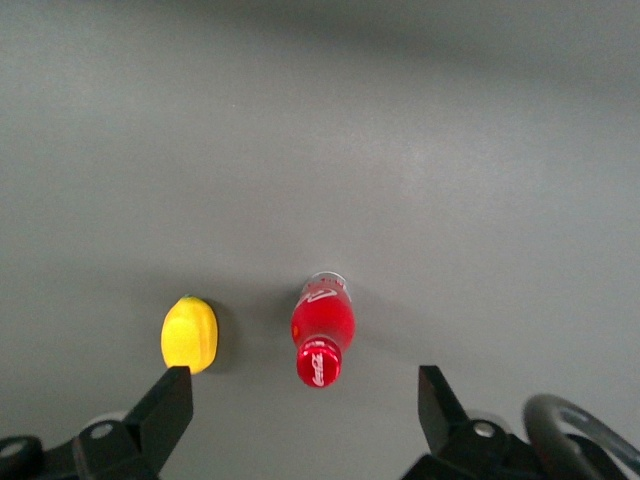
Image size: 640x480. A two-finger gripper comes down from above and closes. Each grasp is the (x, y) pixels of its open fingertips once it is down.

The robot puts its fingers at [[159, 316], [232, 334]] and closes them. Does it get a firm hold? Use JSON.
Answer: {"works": true}

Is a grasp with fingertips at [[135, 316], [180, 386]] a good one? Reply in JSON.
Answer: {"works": false, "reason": "misses"}

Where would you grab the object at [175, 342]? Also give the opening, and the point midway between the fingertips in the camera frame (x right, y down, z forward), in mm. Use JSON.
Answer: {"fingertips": [[162, 320], [228, 338]], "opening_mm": 71, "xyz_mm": [-135, 93, 401]}

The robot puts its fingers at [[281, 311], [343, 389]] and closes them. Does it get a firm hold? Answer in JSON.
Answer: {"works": true}

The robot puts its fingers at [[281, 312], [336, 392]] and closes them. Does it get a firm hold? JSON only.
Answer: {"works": true}

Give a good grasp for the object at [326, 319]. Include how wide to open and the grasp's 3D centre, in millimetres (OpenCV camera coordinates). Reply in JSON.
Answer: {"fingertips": [[284, 335], [358, 341]], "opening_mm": 49, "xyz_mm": [-2, 65, 255]}

